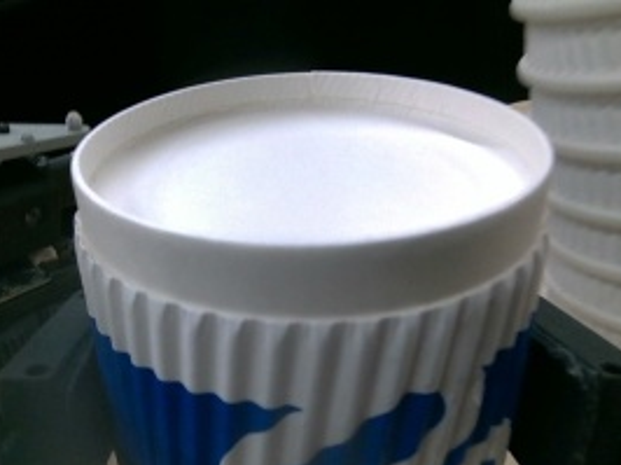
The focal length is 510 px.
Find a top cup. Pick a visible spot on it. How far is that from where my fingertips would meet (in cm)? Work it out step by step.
Where the fingertips would meet: pixel (295, 318), depth ~ 11.2 cm
Top cup: pixel (302, 192), depth ~ 6.9 cm
Forward = object depth - fingertip depth = 6.9 - 11.2 = -4.3 cm
Right of the fingertips ~ -0.3 cm
Down from the fingertips ~ -2.0 cm
Straight-line distance = sqrt(forward**2 + right**2 + down**2) = sqrt((-4.3)**2 + (-0.3)**2 + (-2.0)**2) = 4.8 cm
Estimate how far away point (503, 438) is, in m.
0.072
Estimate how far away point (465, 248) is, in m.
0.053
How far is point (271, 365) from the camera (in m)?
0.054
